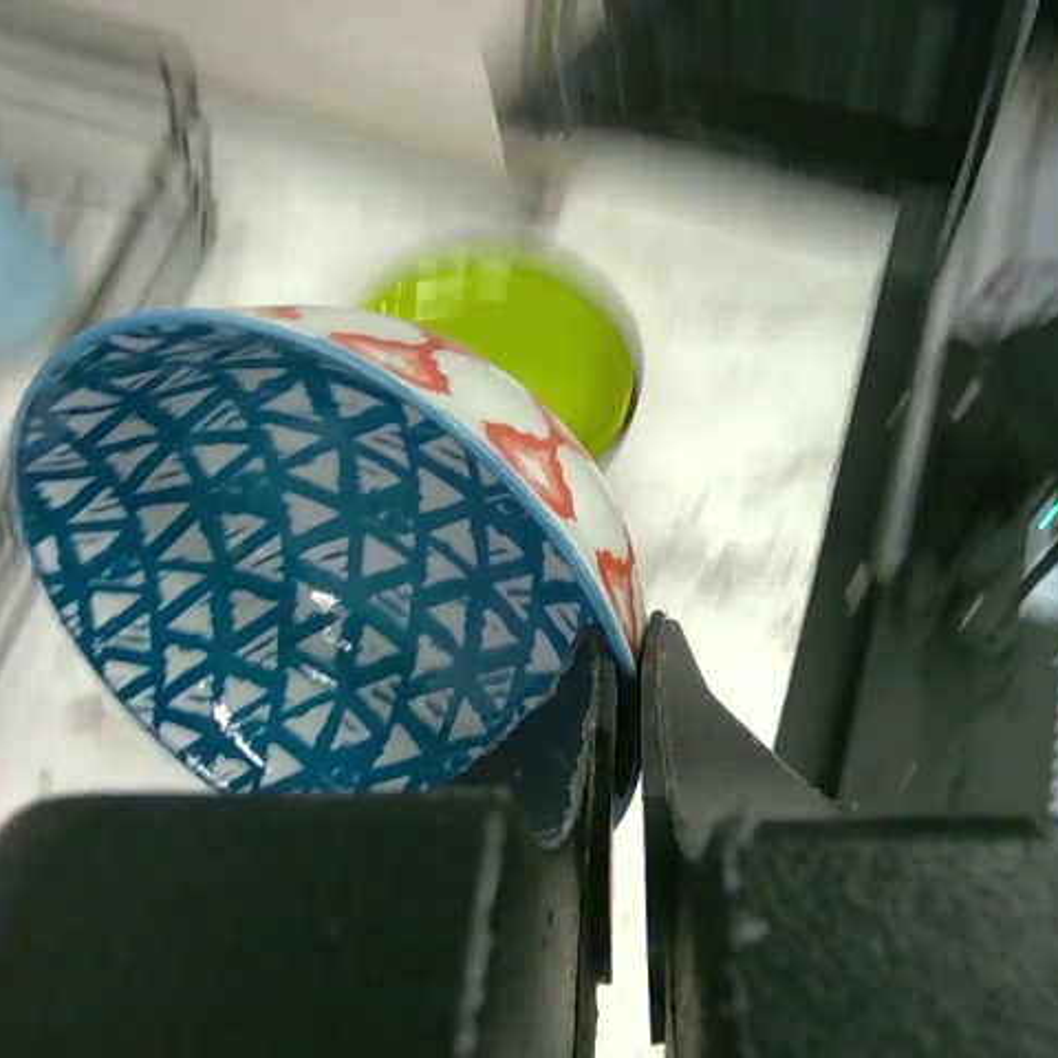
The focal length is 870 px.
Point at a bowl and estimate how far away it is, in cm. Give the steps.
Location: (514, 298)
Opposite edges: (423, 251), (639, 393)
Size in the image = sqrt((639 - 423)^2 + (393 - 251)^2) = 258 px
True size: about 14.2 cm
Depth = focal length * true size / size in the image = 870 * 14.2 / 258 = 47.9 cm
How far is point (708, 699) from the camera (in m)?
0.106
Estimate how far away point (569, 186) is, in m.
0.533
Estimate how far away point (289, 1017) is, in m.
0.030
